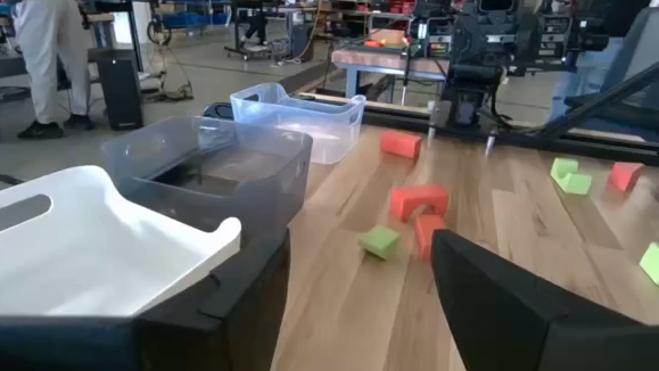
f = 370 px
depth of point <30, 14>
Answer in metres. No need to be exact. 2.31
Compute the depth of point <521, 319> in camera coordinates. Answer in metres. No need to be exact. 0.07
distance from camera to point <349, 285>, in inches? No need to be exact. 13
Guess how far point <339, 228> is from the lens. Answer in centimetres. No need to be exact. 42
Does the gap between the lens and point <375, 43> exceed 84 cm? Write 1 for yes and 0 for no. 1
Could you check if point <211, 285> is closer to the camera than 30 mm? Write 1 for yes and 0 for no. 0
